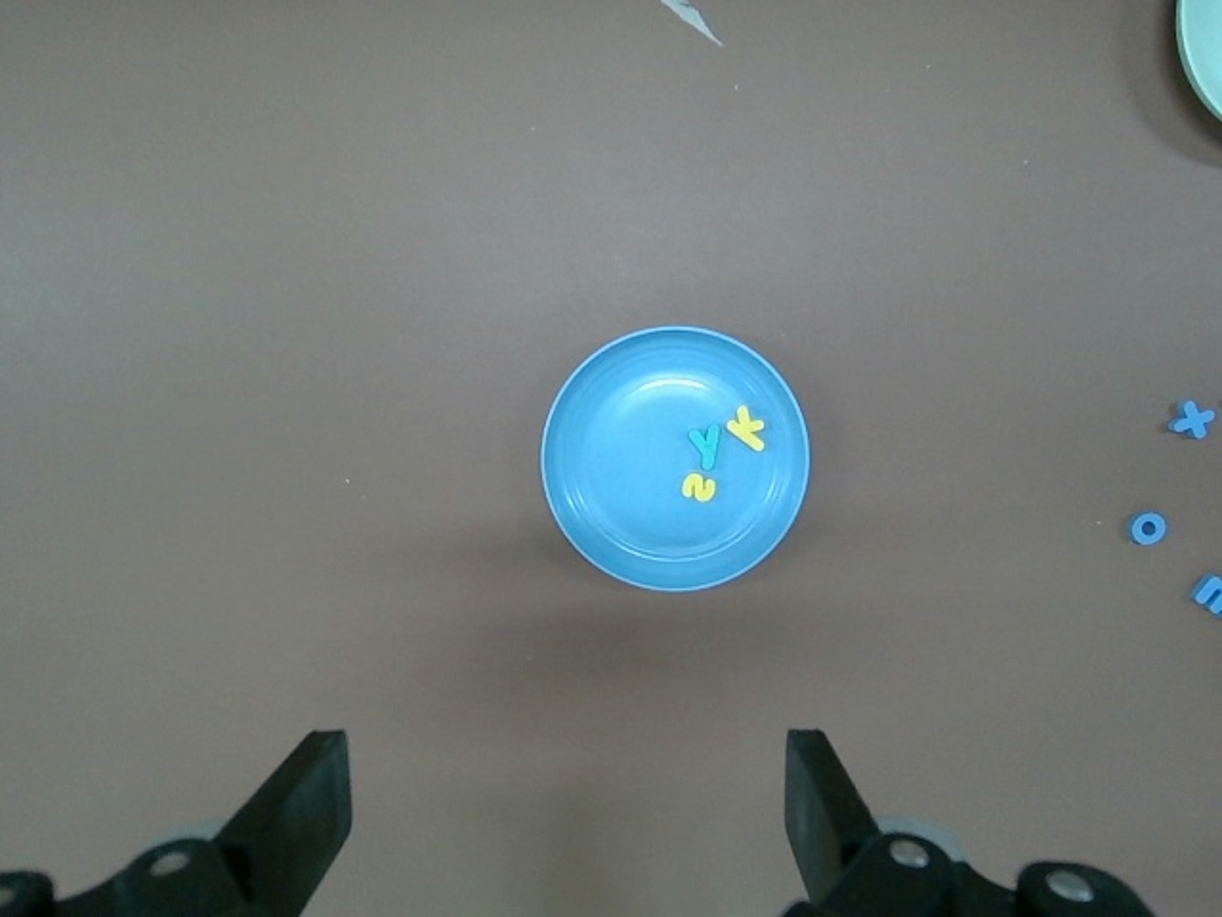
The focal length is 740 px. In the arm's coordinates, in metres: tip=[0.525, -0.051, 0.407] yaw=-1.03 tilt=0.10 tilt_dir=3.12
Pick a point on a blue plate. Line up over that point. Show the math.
Blue plate: at (652, 411)
Spot straight below the gripper: (632, 456)
Offset right in the image ~ 0.016 m
Offset up in the image ~ 0.034 m
Image right, in the arm's axes = (cos(yaw), sin(yaw)) = (cos(-1.03), sin(-1.03)) = (0.515, -0.857)
Image up, in the arm's axes = (-sin(yaw), cos(yaw)) = (0.857, 0.515)
Move = offset right * image right + offset up * image up = 0.016 * (0.515, -0.857) + 0.034 * (0.857, 0.515) = (0.037, 0.004) m
New position = tip + move = (0.525, -0.051) + (0.037, 0.004) = (0.562, -0.047) m
Distance to move = sqrt(0.037**2 + 0.004**2) = 0.037 m
Already lined up (within 0.02 m)? 0.037 >= 0.02, so no
